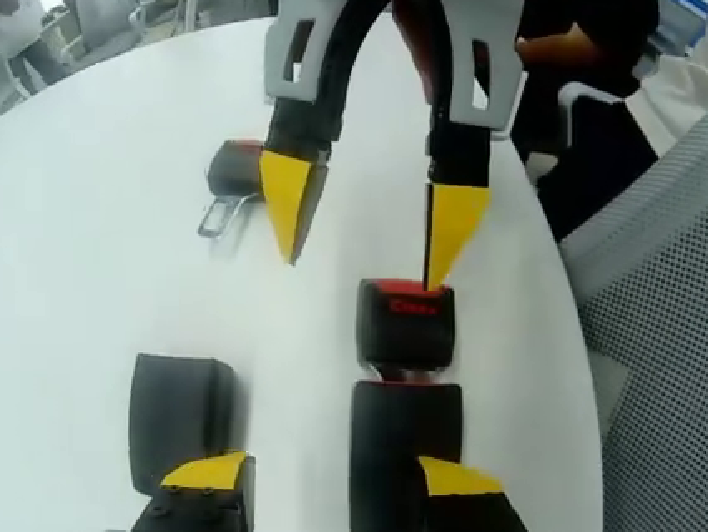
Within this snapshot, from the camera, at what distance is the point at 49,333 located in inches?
7.09

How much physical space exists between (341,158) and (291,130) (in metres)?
0.138

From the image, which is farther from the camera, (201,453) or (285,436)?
(285,436)

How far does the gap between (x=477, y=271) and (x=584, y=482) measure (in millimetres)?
150

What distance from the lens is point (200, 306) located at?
0.196 meters

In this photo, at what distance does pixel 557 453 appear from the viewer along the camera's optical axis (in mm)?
154

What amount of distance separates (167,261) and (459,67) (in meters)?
0.205

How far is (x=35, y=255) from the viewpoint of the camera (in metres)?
0.216

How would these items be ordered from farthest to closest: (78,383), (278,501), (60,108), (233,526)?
(60,108) → (78,383) → (278,501) → (233,526)

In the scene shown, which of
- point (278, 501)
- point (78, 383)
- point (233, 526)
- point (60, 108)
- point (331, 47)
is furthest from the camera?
point (60, 108)

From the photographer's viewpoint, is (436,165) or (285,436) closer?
(436,165)

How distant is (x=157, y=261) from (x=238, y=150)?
9.7 centimetres

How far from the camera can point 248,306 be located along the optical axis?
0.648 ft

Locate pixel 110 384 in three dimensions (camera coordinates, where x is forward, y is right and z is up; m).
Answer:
(0.167, -0.146, -0.070)

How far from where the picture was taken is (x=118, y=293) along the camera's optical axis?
0.199 m

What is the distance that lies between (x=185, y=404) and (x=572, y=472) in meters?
0.212

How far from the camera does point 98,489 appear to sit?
132 mm

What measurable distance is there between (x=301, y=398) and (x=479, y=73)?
0.170m

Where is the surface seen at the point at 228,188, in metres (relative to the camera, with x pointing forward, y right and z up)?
(0.229, -0.086, 0.055)

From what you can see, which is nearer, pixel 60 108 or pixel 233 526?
pixel 233 526

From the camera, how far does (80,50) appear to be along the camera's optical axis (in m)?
1.637

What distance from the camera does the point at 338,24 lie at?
4.57 inches

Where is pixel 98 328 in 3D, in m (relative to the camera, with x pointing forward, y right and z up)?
(0.185, -0.167, -0.039)
